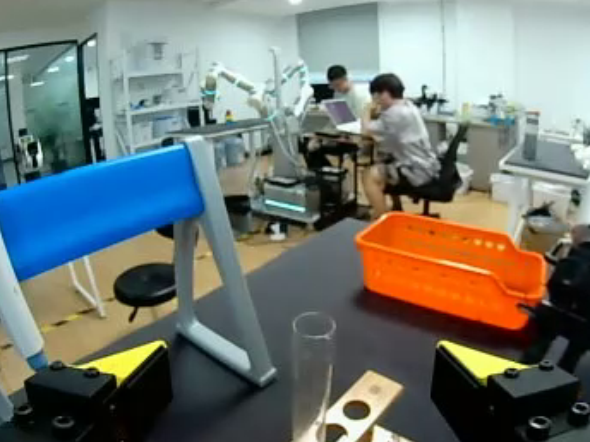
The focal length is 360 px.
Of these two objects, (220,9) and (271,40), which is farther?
(271,40)

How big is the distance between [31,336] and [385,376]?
0.363m

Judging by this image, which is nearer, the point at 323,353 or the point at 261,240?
the point at 323,353

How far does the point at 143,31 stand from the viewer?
4115mm

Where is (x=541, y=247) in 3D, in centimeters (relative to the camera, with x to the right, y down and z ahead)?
(153.0, 17.4, 189.5)

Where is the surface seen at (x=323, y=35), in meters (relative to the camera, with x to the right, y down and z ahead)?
(0.483, -3.199, 5.682)

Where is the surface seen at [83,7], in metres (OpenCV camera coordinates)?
(-2.922, -2.912, 3.741)

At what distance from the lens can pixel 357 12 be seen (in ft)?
17.016

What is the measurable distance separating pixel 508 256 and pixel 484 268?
4.9cm

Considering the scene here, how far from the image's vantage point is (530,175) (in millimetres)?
1441

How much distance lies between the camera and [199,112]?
500.2 cm

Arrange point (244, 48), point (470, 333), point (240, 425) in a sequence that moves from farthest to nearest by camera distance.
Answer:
point (244, 48) → point (470, 333) → point (240, 425)

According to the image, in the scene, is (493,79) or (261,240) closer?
(261,240)

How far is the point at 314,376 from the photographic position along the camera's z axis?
0.571 feet

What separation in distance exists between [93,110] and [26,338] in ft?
19.614

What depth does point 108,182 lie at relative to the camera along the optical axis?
0.904ft

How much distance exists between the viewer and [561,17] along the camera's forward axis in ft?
10.894

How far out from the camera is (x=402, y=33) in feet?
16.070

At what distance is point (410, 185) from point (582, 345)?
2088mm

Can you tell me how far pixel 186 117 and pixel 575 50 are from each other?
559.6cm

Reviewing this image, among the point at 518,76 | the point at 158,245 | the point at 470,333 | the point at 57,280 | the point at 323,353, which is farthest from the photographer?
the point at 518,76

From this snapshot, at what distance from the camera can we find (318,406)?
0.601ft

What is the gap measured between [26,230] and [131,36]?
4915 millimetres
